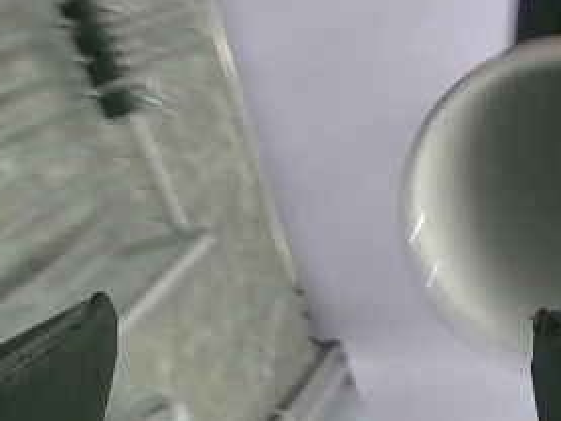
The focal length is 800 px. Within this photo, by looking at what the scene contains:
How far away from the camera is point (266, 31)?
86.5cm

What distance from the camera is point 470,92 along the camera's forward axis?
15.7 cm

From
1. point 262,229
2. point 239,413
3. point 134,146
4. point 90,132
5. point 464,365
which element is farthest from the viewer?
point 464,365

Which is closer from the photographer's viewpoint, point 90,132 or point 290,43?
point 90,132

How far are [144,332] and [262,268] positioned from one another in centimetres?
21.2

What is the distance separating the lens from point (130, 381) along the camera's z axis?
581 mm

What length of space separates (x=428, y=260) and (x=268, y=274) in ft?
2.114

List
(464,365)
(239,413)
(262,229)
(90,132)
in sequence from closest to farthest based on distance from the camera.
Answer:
(90,132)
(239,413)
(262,229)
(464,365)

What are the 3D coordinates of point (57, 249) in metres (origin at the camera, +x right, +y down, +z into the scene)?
(-0.147, 0.027, 0.543)

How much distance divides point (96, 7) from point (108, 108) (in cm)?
6.5

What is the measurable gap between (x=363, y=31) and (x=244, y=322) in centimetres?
32.5

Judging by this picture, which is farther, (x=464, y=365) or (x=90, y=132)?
(x=464, y=365)

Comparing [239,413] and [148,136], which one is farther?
[239,413]

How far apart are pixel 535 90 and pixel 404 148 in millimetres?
684

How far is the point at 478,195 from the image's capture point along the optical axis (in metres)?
0.178

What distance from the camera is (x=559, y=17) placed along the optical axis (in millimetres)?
257

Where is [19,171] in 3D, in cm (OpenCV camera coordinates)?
(-16.7, -2.5, 52.8)

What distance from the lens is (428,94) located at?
32.19 inches

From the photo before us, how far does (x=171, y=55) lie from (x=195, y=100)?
47 mm

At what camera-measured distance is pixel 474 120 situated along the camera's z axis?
0.543ft

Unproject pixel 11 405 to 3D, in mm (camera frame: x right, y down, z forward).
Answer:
(-35, 26, 107)

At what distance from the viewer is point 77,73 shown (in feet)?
1.970

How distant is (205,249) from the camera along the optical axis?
0.712 m
